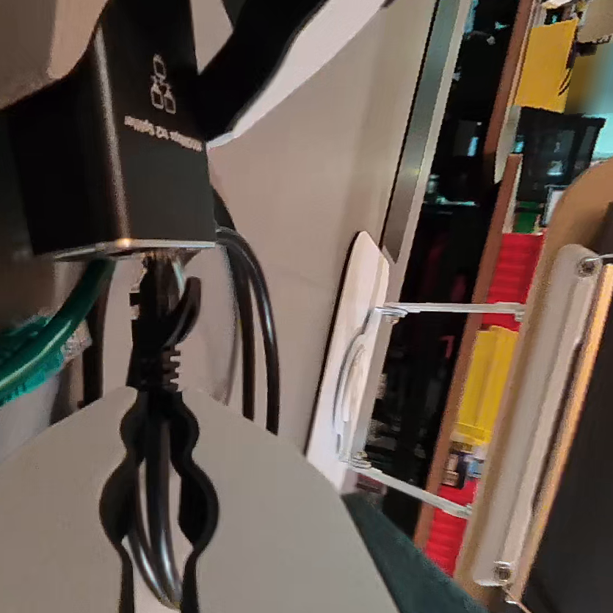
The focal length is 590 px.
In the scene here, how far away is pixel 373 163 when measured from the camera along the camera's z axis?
0.48 m

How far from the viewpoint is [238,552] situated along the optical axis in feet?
0.26

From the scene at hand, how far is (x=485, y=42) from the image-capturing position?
190.6 cm

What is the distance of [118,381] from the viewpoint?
186mm

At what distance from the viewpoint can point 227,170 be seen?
24.8cm

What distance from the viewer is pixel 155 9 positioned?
0.420 feet

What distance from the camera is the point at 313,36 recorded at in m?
0.15

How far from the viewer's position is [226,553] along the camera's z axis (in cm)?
7.9

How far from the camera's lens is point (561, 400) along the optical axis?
0.41 m
